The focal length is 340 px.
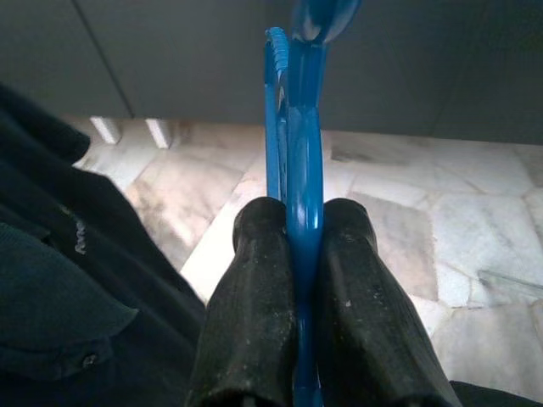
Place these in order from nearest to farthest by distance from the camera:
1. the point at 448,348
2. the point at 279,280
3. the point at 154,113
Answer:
the point at 279,280
the point at 448,348
the point at 154,113

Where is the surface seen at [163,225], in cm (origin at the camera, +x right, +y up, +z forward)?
(-30.1, -5.9, 94.3)

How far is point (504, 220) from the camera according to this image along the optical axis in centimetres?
88.1

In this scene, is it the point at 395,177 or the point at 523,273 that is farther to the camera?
the point at 395,177

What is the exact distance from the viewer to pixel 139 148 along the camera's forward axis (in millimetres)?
1107

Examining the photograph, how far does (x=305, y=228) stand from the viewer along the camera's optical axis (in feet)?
0.25

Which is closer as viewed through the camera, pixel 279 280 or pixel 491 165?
pixel 279 280

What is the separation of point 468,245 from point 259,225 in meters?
0.93

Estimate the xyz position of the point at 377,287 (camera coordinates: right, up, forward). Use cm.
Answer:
(2.0, -1.5, 6.2)

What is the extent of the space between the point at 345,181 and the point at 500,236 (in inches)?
16.35

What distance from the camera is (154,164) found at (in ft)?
3.50

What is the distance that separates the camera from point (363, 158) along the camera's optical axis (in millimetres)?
1024

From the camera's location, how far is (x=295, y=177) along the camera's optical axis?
0.08 m

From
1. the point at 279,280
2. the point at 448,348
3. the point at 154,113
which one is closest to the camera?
the point at 279,280

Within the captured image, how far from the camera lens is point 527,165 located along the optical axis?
962 millimetres

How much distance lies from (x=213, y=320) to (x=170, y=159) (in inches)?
42.10

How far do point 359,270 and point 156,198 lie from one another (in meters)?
0.99

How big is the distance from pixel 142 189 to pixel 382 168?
2.344ft

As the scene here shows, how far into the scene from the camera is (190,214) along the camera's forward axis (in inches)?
37.77

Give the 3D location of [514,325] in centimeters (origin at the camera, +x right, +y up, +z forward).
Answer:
(53.6, -26.5, 74.1)

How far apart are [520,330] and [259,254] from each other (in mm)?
899

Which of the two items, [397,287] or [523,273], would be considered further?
[523,273]

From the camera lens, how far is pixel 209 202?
978mm
